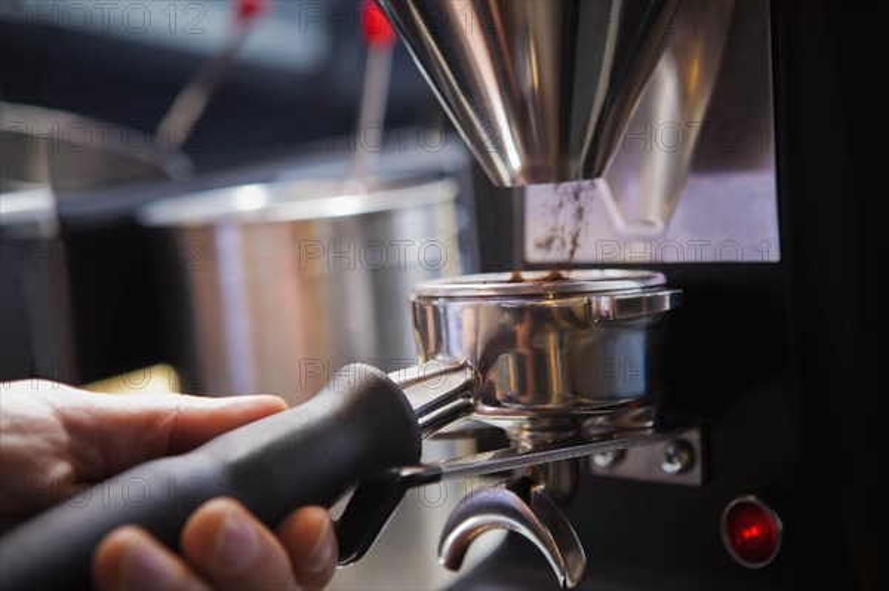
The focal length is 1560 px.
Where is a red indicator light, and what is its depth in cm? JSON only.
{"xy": [751, 532], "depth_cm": 44.1}
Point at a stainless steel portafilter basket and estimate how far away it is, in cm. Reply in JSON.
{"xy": [550, 341], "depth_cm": 40.6}
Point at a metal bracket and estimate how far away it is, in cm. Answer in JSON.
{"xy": [657, 461], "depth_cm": 45.9}
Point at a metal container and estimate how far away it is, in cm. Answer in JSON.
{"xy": [297, 279], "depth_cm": 70.6}
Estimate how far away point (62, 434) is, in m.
0.443
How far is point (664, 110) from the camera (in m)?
0.450
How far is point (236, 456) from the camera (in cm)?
36.3
